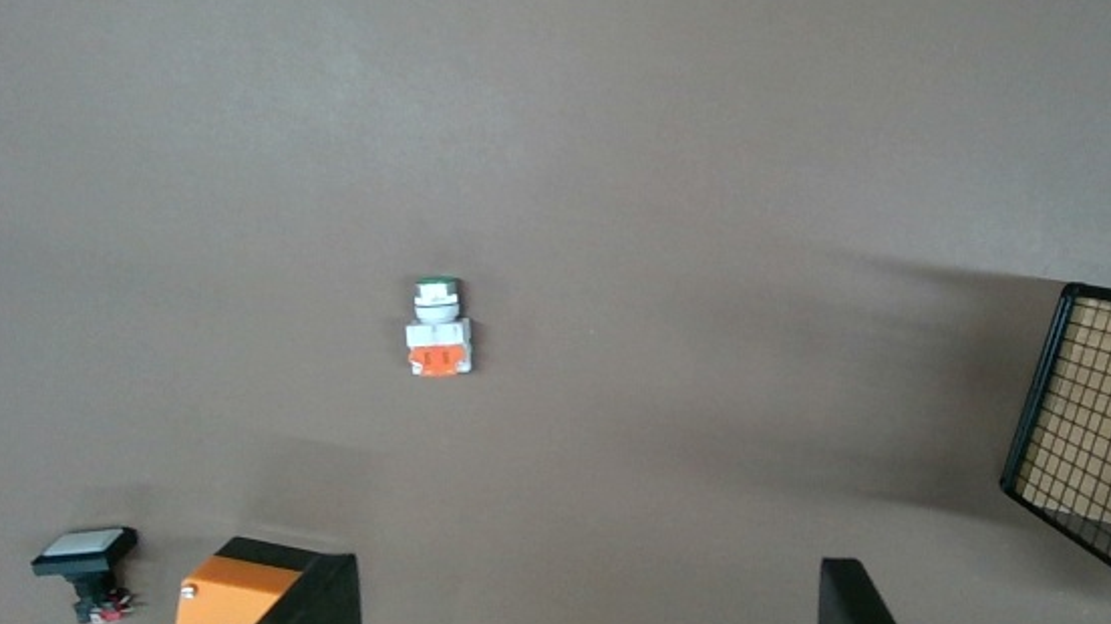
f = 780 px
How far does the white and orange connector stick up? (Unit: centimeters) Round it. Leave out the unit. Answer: 3
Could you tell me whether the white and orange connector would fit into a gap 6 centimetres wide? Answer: yes
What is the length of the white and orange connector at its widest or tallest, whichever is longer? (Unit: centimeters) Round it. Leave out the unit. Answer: 6
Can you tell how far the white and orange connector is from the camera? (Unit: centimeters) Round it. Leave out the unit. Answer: 50
